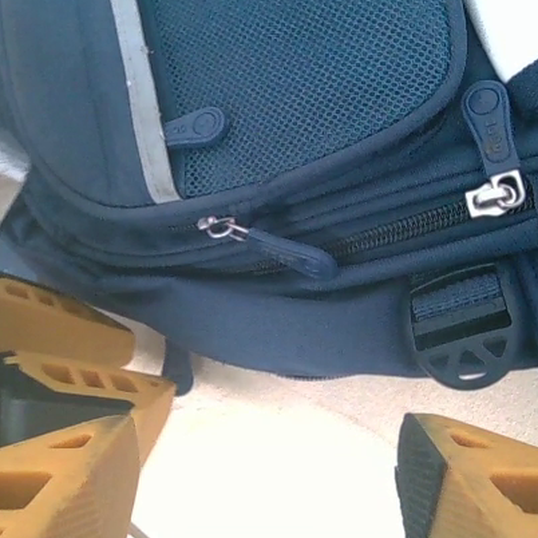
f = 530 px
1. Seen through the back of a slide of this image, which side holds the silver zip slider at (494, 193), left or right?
left
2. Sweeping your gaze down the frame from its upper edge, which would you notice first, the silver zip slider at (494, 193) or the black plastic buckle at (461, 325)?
the silver zip slider
